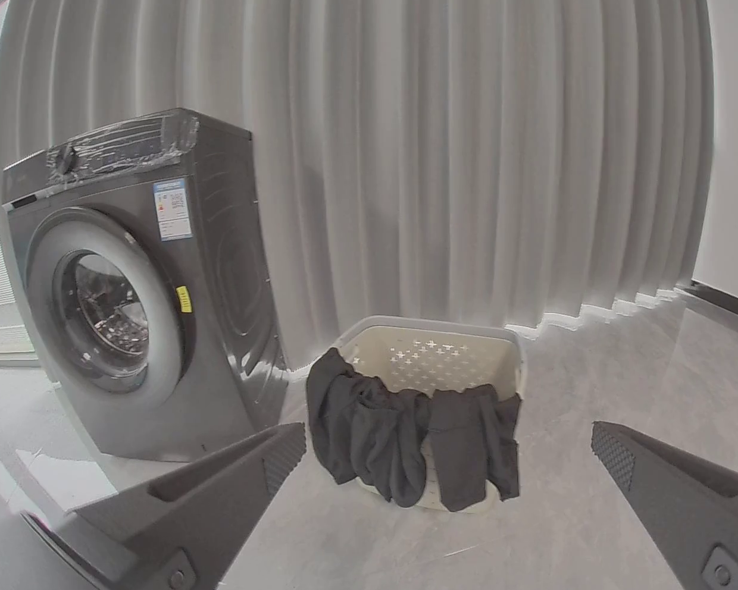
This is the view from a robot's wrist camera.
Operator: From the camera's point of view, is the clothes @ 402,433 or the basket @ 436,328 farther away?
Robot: basket
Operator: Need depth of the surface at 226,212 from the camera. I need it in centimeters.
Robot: 71
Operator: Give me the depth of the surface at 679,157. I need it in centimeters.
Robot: 93
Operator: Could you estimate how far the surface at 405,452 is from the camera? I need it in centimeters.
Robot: 47
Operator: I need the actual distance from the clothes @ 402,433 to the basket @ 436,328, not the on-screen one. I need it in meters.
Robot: 0.29
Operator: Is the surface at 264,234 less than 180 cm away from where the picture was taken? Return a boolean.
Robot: true
